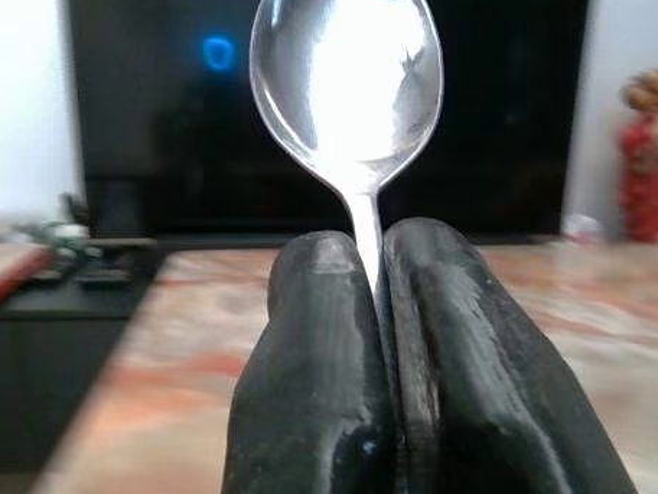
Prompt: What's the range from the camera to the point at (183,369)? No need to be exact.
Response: Estimated at 20 in.

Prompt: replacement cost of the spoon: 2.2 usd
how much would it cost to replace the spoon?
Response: replacing the spoon would cost 2.2 usd.

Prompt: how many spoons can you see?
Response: there's one spoon.

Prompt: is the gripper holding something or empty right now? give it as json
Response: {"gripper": "holding something"}

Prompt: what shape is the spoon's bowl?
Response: a rounded oval

